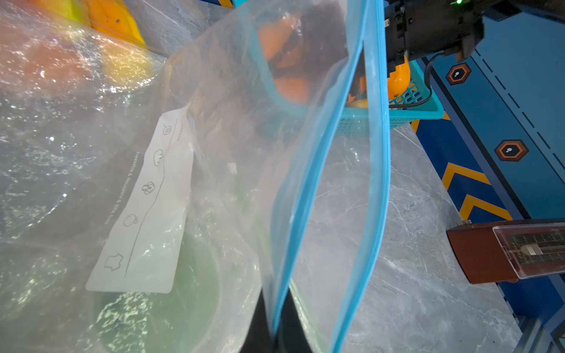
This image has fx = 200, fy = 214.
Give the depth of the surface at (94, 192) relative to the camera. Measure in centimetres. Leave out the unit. 19.2
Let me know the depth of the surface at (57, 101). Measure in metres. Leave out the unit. 0.200
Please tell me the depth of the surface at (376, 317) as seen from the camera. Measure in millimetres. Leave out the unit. 266
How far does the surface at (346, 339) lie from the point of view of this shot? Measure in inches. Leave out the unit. 9.4
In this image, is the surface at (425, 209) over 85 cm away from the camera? No.
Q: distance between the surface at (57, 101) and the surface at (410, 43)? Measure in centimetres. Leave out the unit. 35.6
